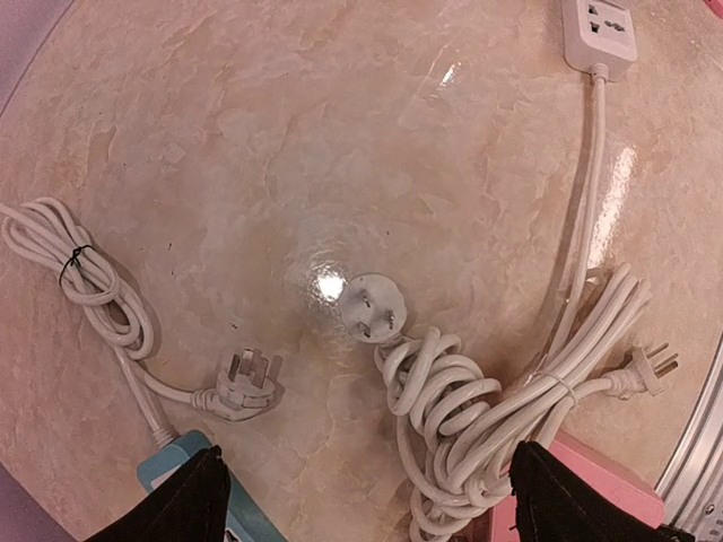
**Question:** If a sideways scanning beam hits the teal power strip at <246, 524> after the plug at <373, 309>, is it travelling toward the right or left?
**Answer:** left

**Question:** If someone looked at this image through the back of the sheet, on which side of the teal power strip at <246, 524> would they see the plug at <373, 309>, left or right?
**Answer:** left

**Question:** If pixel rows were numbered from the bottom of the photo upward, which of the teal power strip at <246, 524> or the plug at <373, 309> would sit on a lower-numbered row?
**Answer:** the teal power strip

